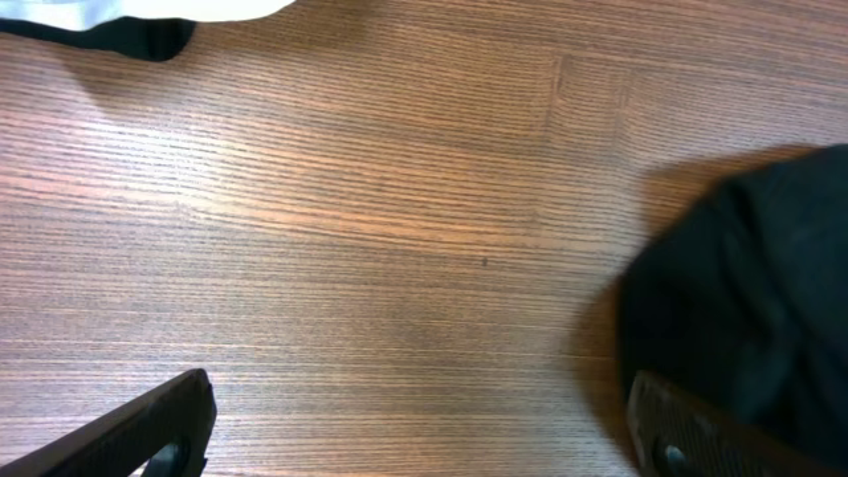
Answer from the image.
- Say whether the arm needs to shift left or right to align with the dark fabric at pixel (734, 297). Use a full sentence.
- Horizontally, the dark fabric at pixel (734, 297) is offset from the gripper to the right.
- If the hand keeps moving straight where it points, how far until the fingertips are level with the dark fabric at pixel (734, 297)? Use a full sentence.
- Moving straight along its axis, the tool tip reaches the level of the dark fabric at pixel (734, 297) after 11.6 cm.
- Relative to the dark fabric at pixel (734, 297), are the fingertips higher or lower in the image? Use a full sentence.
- The fingertips are lower in the image.
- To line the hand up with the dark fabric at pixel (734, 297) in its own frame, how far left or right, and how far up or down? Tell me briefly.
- Shift 16.2 cm right and 5.3 cm down.
